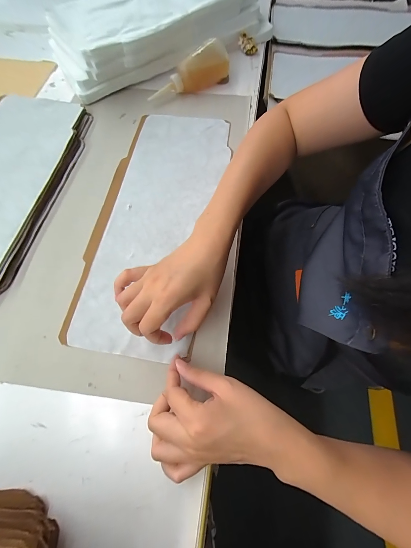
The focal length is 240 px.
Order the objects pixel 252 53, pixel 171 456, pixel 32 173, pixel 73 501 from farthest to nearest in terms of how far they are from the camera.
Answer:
pixel 252 53 > pixel 32 173 > pixel 73 501 > pixel 171 456

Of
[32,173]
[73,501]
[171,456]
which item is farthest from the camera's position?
[32,173]

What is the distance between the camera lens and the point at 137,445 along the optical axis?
277mm

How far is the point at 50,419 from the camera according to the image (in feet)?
0.97

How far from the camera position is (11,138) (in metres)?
0.41

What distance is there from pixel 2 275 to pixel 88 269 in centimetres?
11.1

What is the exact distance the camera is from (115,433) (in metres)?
0.28

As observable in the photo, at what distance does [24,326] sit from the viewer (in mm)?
327

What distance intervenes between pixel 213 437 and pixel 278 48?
77.3 centimetres

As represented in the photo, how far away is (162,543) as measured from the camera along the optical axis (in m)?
0.25

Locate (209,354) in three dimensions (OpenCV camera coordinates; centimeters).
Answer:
(0.5, 9.6, 30.0)

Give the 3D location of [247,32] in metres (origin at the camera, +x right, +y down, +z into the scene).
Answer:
(0.094, -0.542, 0.485)

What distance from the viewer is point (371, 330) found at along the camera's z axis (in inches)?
8.59

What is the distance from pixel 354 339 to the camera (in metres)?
0.24

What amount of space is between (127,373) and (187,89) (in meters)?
0.52

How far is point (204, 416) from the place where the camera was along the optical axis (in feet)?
0.74

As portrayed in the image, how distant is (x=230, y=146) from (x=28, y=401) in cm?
47.3

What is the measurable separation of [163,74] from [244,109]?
0.658ft

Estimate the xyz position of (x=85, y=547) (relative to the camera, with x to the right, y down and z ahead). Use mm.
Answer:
(-113, 258, 253)

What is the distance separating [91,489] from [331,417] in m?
0.34

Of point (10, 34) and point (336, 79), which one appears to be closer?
point (336, 79)

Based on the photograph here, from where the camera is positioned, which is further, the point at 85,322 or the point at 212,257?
the point at 85,322
